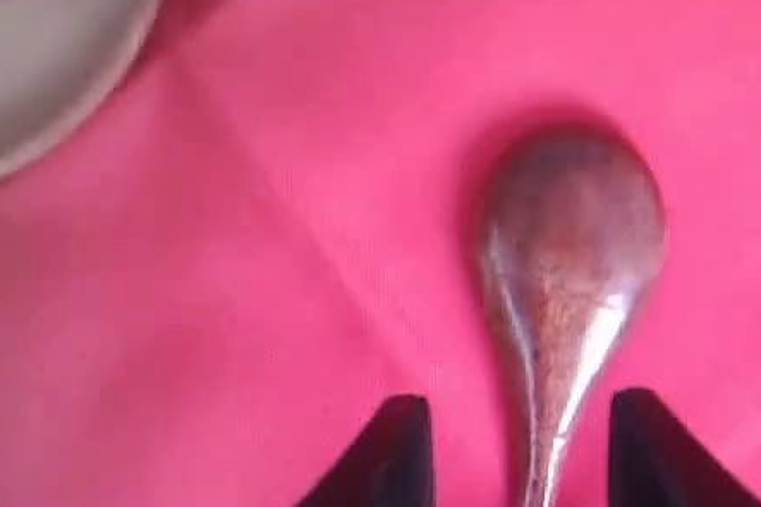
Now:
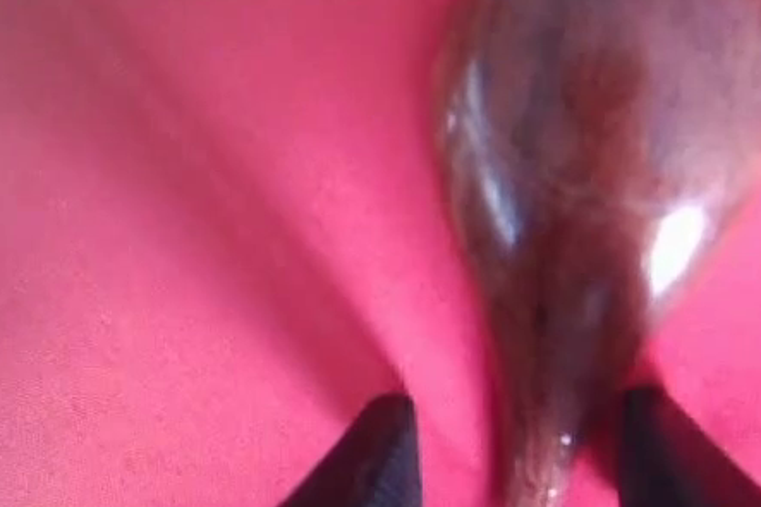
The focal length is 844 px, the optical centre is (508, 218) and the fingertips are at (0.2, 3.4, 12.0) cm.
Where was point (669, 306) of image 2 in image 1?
[611, 350]
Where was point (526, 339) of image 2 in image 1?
[528, 369]
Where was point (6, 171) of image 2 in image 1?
[211, 266]
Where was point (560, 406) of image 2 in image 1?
[551, 415]
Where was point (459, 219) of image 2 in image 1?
[487, 299]
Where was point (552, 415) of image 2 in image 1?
[546, 421]
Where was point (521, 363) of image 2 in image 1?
[525, 385]
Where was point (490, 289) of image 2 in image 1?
[507, 343]
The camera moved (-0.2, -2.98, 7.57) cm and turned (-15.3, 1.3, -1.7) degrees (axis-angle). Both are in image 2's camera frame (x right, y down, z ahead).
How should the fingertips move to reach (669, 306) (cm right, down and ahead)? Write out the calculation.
Match in image 1: (611, 350)
Lens distortion: small
With the camera's turn undone = (611, 350) rotated by (15.3, -1.3, 1.7) degrees = (590, 126)
Parallax in y = 126 - 306 = -180 px
Pixels from centre = 126 - 218 = -92 px
Depth = (focal length * move down - pixels from centre * move ahead) / parallax = (844 * (-2.98) - (-92) * 7.57) / (-180) = (-2515.12 - (-696.44)) / (-180) = -1818.68 / (-180) = 10.1 cm
Right of the camera = (x - centre x) * depth / focal length = (669 - 508) * 10.1 / 844 = 1.9 cm
Down from the camera = (y - centre y) * depth / focal length = (306 - 218) * 10.1 / 844 = 1.1 cm
From the fingertips = (right, down, depth) - fingertips = (1.9, 1.1, 10.1) - (0.2, 3.4, 12.0) = (1.7, -2.3, -1.9) cm
Between the fingers? no
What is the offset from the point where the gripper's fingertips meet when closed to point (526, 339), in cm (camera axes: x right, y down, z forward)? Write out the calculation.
Match in image 1: (528, 369)
Lens distortion: small
With the camera's turn undone = (528, 369) rotated by (15.3, -1.3, 1.7) degrees = (508, 142)
Parallax in y = 142 - 339 = -197 px
Pixels from centre = 142 - 218 = -76 px
Depth = (focal length * move down - pixels from centre * move ahead) / parallax = (844 * (-2.98) - (-76) * 7.57) / (-197) = (-2515.12 - (-575.32)) / (-197) = -1939.8 / (-197) = 9.8 cm
Right of the camera = (x - centre x) * depth / focal length = (526 - 508) * 9.8 / 844 = 0.2 cm
Down from the camera = (y - centre y) * depth / focal length = (339 - 218) * 9.8 / 844 = 1.4 cm
From the fingertips = (right, down, depth) - fingertips = (0.2, 1.4, 9.8) - (0.2, 3.4, 12.0) = (0.0, -2.0, -2.2) cm
Between the fingers? no
